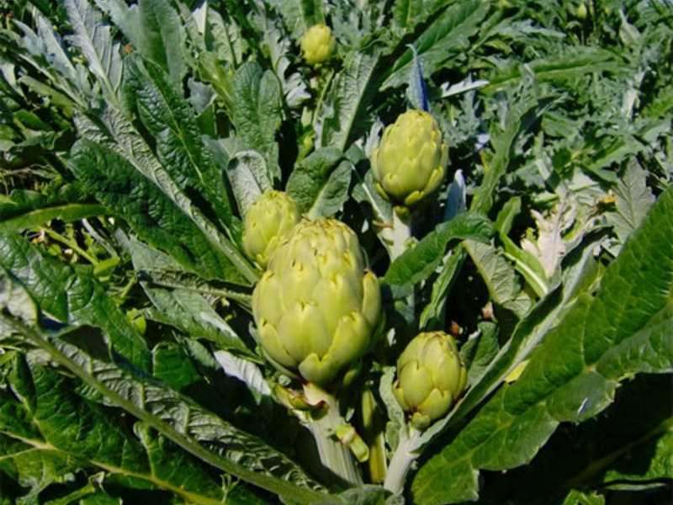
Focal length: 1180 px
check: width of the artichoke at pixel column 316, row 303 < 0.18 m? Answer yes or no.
yes
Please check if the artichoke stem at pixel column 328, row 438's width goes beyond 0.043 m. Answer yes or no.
no
